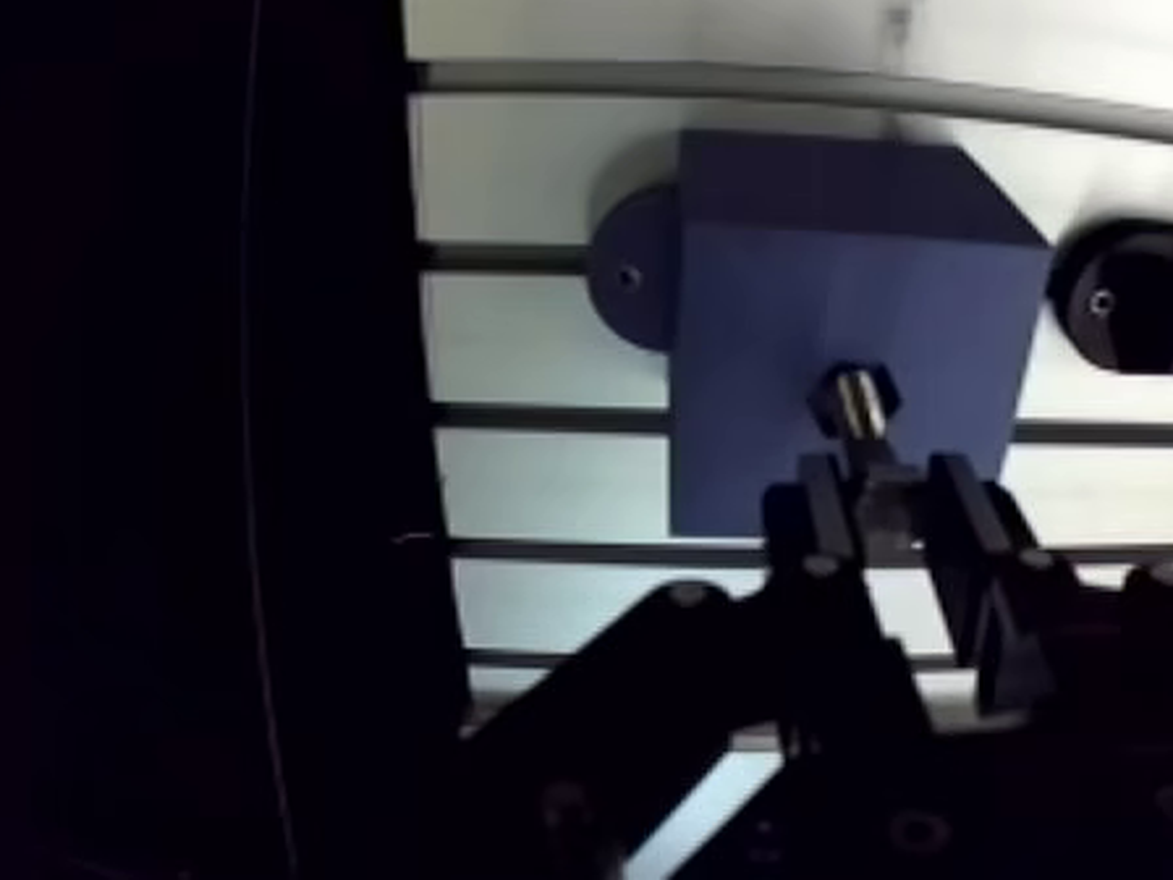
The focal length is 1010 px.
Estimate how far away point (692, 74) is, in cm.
24.6
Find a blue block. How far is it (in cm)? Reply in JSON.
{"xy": [862, 250], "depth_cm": 19.2}
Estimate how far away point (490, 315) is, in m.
0.27
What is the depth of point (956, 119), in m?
0.25
